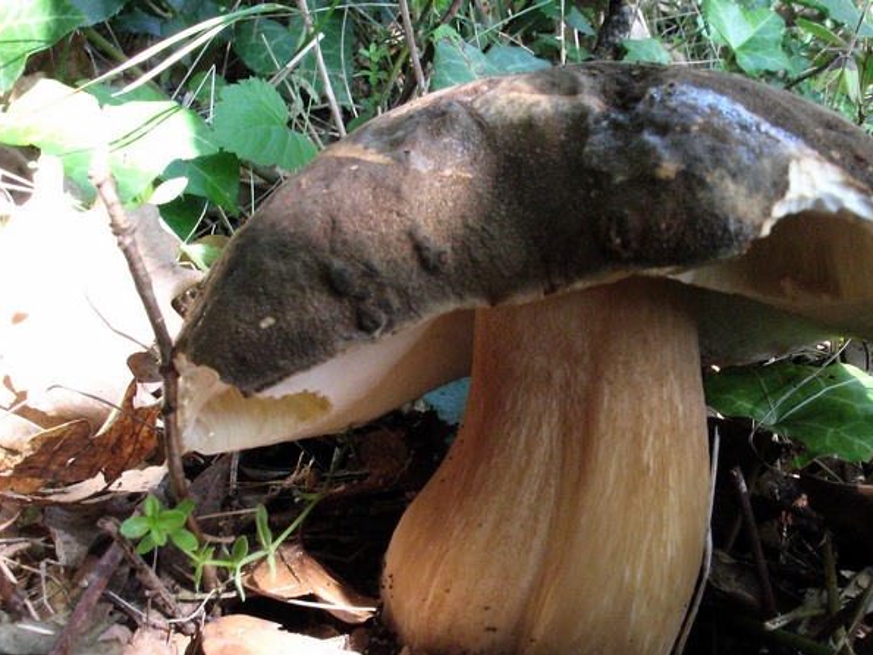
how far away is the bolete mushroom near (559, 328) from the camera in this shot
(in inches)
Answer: Its depth is about 7.8 in.
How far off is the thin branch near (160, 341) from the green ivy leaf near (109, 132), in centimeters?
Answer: About 12.1 cm.
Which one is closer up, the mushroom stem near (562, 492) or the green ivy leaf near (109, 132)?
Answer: The mushroom stem, by the look of it.
